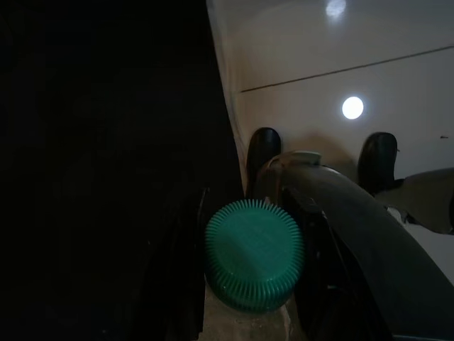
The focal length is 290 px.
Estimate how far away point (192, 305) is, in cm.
7.4
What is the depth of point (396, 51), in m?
0.54
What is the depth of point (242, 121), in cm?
55.7
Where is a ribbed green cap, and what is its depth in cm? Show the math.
Position in the image: (254, 258)
Edge pixels: (254, 200), (254, 312)
Size in the image = 312 - 200 = 112 px
Physical size ~ 3.0 cm
Distance = focal length * physical size / size in the image = 290 * 3.0 / 112 = 7.8 cm
